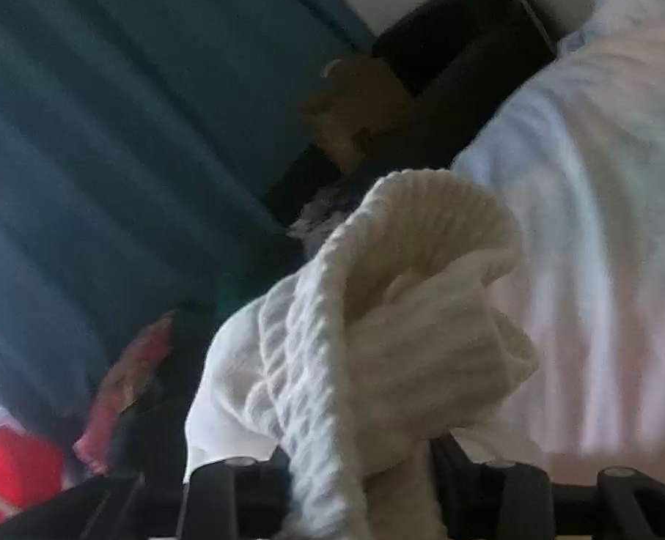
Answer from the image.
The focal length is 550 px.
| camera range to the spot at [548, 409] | 0.31 metres |
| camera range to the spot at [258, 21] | 1.48 metres |
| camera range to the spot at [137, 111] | 1.36 metres |
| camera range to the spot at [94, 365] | 1.31 metres |
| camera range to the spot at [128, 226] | 1.36 metres |
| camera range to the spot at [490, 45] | 1.03 metres |
